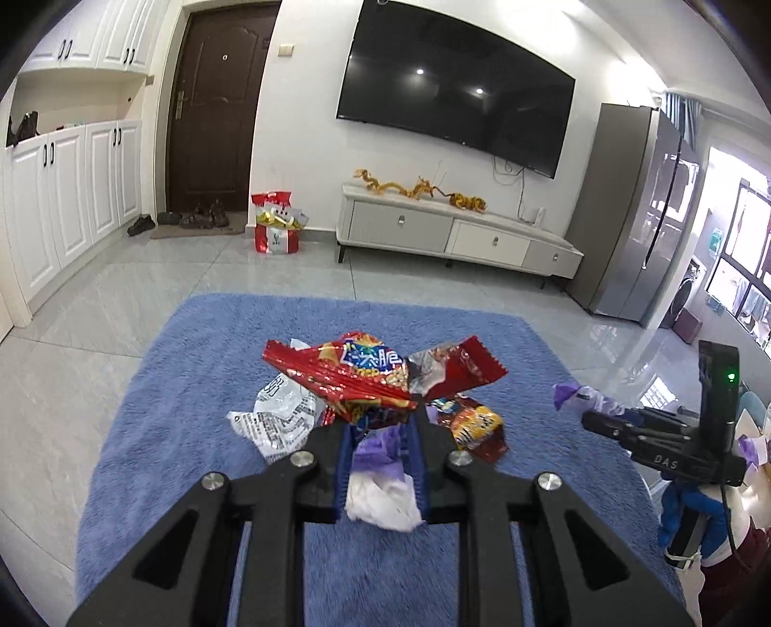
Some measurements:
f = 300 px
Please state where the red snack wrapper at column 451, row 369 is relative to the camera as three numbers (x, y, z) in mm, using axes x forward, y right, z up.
(129, 31, -20)
